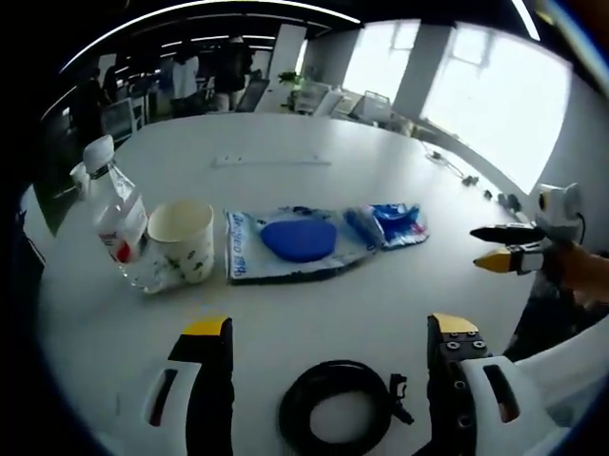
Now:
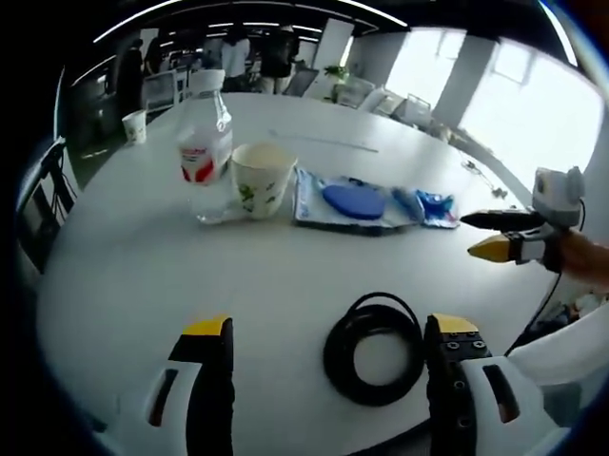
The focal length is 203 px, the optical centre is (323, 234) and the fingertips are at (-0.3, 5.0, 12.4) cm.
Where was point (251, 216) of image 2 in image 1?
[187, 281]
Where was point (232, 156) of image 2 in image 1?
[147, 228]
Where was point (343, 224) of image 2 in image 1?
[284, 275]
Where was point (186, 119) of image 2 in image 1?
[94, 200]
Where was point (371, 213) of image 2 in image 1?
[319, 250]
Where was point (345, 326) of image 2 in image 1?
[297, 393]
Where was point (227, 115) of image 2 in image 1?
[127, 188]
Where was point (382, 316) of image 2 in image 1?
[338, 378]
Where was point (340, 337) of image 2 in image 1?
[292, 405]
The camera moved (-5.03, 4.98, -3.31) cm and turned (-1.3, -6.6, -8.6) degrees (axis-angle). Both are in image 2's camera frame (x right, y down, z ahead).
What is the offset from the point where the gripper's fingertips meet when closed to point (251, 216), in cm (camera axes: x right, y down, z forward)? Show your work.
Same point in image 1: (187, 281)
Lens distortion: too large to triangulate
Depth by eye ≈ 24.1 cm
Right of the camera ≈ -9.0 cm
Down from the camera ≈ -2.3 cm
Offset = (right, down, depth) - fingertips = (-9.0, -2.3, 24.1) - (-0.3, 5.0, 12.4) = (-8.7, -7.3, 11.7) cm
Would the fingertips close on that exact spot? no
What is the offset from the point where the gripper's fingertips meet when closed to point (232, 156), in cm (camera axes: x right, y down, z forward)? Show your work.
Same point in image 1: (147, 228)
Lens distortion: too large to triangulate
Depth by eye ≈ 19.2 cm
Right of the camera ≈ -9.9 cm
Down from the camera ≈ -8.5 cm
Offset = (right, down, depth) - fingertips = (-9.9, -8.5, 19.2) - (-0.3, 5.0, 12.4) = (-9.6, -13.5, 6.8) cm
Would the fingertips close on that exact spot? no
